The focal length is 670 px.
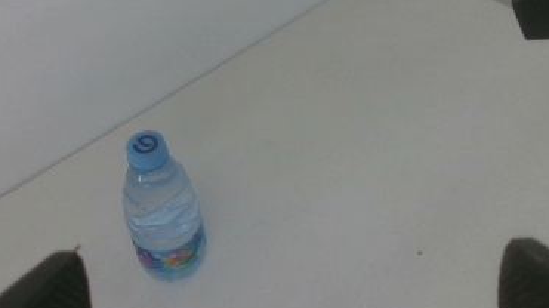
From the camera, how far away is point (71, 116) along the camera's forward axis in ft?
2.363

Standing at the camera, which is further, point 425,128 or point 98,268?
point 425,128

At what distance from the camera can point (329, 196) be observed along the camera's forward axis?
70.0 cm

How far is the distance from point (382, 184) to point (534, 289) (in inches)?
23.79

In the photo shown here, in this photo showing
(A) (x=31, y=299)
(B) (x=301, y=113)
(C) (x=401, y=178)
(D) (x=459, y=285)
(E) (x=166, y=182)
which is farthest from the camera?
(B) (x=301, y=113)

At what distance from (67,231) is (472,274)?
1.302 feet

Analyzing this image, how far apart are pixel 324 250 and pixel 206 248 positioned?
117 mm

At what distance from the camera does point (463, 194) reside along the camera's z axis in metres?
0.682

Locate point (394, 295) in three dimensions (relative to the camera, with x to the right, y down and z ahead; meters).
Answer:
(0.109, 0.129, 0.619)

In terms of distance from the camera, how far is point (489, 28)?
84.8 centimetres

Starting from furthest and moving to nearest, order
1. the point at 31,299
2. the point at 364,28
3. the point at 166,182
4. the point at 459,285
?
the point at 364,28 → the point at 459,285 → the point at 166,182 → the point at 31,299

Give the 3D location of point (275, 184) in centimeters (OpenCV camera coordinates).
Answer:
(0.2, 3.2, 71.6)

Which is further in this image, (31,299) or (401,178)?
(401,178)

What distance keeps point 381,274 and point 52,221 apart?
0.335 metres

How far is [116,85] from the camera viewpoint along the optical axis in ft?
2.435

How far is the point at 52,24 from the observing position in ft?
2.091

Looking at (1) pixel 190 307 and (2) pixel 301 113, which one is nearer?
(1) pixel 190 307

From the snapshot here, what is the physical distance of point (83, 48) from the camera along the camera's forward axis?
0.681m

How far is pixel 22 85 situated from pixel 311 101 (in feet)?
1.055

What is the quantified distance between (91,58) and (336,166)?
0.284 meters

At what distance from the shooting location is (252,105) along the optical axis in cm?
79.4

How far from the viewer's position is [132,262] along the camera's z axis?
655 mm

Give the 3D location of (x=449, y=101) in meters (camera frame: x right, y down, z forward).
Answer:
(0.201, -0.061, 0.771)
